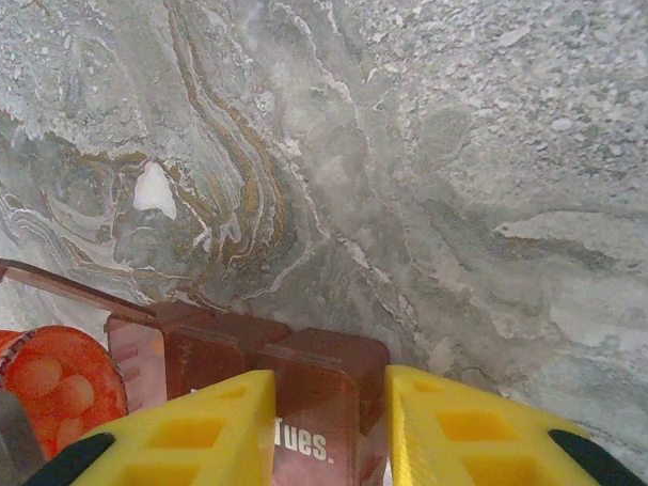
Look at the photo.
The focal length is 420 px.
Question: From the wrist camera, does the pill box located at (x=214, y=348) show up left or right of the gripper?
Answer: left

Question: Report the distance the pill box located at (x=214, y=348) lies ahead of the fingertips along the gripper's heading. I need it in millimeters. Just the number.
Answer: 12

